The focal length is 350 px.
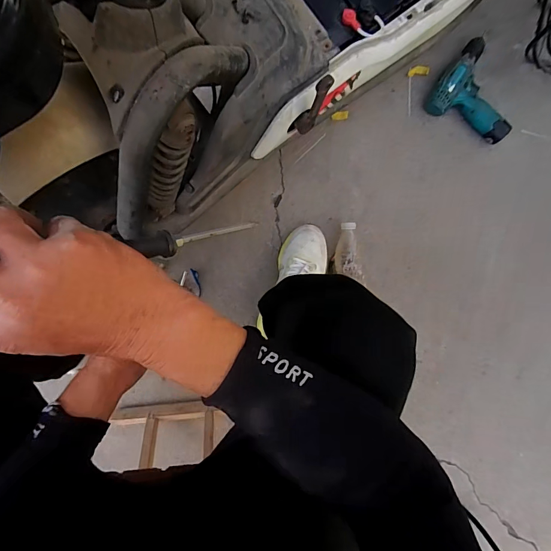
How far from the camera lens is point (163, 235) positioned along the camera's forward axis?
0.883 ft

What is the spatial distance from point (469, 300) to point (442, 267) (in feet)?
0.324

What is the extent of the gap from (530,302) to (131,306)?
90.7cm

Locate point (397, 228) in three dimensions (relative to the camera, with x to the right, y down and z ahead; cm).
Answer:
(27.6, -10.6, 78.8)

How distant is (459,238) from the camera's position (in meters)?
0.795

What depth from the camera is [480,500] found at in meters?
0.827

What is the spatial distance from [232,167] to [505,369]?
762mm

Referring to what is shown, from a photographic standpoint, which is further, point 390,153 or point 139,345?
point 390,153

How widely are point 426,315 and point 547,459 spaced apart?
0.458 meters

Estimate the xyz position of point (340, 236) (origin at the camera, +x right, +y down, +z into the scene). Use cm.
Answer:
(14.2, -8.5, 76.6)

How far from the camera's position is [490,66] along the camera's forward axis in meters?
0.777

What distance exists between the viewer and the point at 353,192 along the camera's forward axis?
796mm

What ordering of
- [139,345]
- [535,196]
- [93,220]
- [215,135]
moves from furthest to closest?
[535,196], [93,220], [215,135], [139,345]

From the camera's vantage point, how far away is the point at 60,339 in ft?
0.643

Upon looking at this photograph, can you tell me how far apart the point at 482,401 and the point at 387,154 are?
0.616m

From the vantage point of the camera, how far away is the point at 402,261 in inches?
31.07

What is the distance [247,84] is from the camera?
17.24 inches

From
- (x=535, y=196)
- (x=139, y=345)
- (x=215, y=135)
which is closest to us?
(x=139, y=345)

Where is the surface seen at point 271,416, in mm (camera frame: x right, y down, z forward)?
(-3, 98, 243)

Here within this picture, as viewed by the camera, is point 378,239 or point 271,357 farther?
point 378,239

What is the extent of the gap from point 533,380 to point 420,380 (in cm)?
28.1

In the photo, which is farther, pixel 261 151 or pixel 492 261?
pixel 492 261

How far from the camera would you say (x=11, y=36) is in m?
0.203
